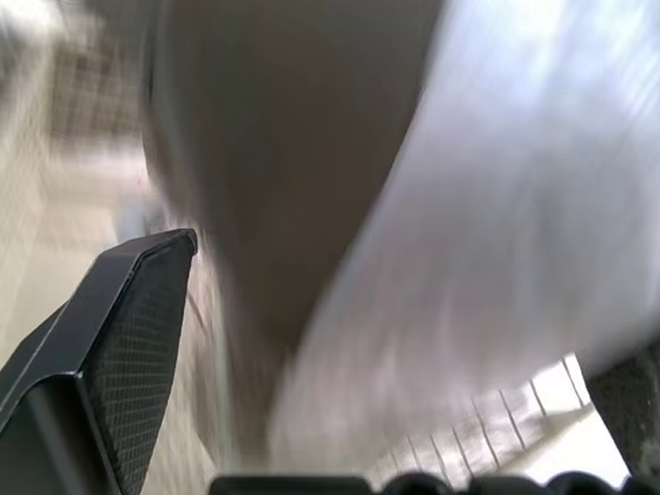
Relative to the point at (622, 108), how far back does the point at (4, 204) sit in centimeters? Say it as you would aloud.
twenty-seven centimetres

Relative to the point at (42, 411), how far back does the point at (177, 304) sit in centimeters? Say it as you would aloud.
three centimetres

Tell me the distance from the viewpoint to the point at (479, 379). [centimeters] Say it as you would aloud.
seven centimetres

Any idea how far the point at (4, 204) is from the point at (609, 386) in centimeters? Say it as you would aloud.
thirty-six centimetres

What depth does the camera see the point at (111, 486) at in centimeters? Say it as you would aloud.
seven centimetres

What's the z-distance of the point at (609, 386) from the camera in centimeters? Say it as you would aloud.
eight centimetres

Kindly provide the distance between the point at (479, 379) and the point at (177, 304). [centimeters] Say it as you would aloud.
five centimetres

